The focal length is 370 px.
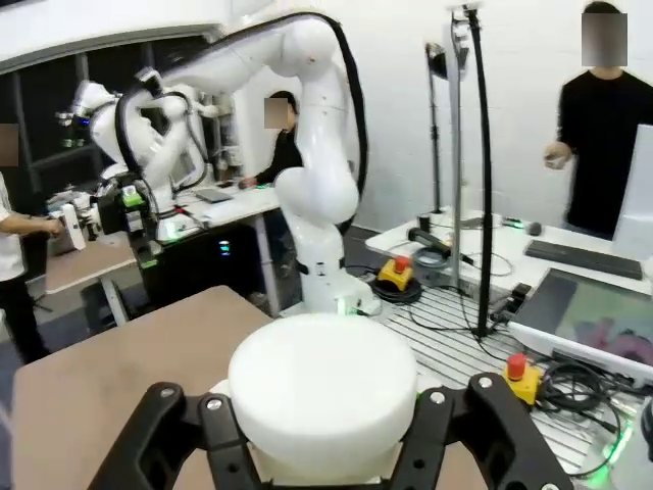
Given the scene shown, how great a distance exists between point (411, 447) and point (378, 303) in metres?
0.877

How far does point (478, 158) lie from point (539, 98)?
653 mm

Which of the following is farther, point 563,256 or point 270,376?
point 563,256

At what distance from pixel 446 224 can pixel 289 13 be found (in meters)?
1.013

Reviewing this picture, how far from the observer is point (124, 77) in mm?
3711

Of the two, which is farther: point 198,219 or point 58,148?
point 58,148

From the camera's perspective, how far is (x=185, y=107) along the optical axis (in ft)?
5.333

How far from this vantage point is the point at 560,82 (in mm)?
1787

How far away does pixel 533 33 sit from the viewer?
5.816ft

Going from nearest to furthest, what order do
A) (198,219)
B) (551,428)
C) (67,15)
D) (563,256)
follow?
1. (551,428)
2. (563,256)
3. (198,219)
4. (67,15)

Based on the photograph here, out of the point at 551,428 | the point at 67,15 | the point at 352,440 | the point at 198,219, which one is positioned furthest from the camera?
the point at 67,15

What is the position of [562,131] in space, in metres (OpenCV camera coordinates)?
(0.958, -0.484, 1.208)

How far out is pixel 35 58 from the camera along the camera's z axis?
8.965ft

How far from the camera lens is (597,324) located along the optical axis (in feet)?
2.201

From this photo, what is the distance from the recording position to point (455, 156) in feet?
2.846

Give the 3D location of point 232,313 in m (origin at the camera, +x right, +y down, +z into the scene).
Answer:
(-0.202, 0.137, 0.784)

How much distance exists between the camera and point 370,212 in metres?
3.443

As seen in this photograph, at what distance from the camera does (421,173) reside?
286.0 cm

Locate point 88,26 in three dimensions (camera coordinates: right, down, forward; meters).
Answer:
(-2.632, -2.515, 2.936)

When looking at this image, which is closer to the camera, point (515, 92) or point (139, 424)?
point (139, 424)

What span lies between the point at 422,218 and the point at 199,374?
969 mm

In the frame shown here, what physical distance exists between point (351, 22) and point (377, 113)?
854 mm

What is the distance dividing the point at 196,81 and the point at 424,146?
2.420 meters
